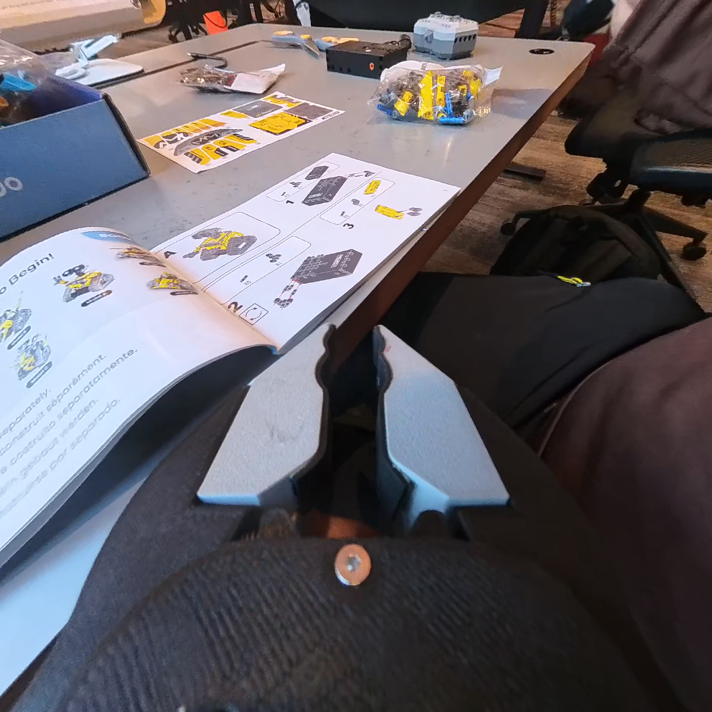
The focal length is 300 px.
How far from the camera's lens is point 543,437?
0.195 metres

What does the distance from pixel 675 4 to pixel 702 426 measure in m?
0.302

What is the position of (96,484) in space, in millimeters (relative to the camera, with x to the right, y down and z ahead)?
(-101, 50, 116)

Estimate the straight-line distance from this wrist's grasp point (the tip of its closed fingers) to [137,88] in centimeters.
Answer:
57.9

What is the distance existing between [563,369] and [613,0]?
30.0 centimetres

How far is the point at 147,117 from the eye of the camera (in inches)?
14.36

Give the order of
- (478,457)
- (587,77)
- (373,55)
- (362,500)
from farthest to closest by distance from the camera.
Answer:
(587,77) > (373,55) > (362,500) > (478,457)

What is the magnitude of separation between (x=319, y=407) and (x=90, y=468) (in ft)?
0.270

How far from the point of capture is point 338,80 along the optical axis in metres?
0.416

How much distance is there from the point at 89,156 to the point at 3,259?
0.324 feet

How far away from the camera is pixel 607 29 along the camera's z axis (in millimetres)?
899

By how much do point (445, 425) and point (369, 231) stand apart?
157 mm

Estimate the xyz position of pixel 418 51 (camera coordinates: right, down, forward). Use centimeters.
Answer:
(10.2, -49.7, 48.8)

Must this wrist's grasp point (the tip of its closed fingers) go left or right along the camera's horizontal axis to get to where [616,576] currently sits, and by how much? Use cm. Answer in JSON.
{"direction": "right", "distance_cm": 4.6}

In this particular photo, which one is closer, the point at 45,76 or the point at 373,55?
the point at 45,76

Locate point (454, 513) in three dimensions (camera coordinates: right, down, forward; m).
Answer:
(0.021, 0.033, 0.062)

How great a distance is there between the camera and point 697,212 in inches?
52.20

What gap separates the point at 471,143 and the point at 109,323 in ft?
1.043

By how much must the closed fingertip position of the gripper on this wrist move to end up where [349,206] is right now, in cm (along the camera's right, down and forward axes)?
(-0.5, -9.5, 6.7)

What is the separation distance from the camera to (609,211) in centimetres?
104.5

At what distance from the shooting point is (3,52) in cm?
22.1

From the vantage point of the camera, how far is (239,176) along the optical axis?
0.864 feet

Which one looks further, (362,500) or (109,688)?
(362,500)

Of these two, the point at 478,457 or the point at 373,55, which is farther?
the point at 373,55

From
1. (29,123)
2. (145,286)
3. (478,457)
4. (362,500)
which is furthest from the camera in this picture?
(29,123)

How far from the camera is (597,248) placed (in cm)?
59.8

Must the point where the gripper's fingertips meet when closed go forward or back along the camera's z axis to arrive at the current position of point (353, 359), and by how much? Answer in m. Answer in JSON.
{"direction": "forward", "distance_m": 0.066}
